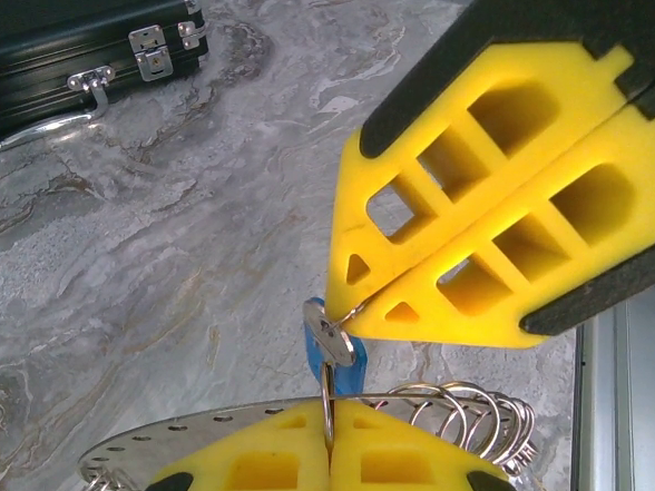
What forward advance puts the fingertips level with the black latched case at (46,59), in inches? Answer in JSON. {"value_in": 10.8}
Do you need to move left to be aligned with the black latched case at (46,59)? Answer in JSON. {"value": true}
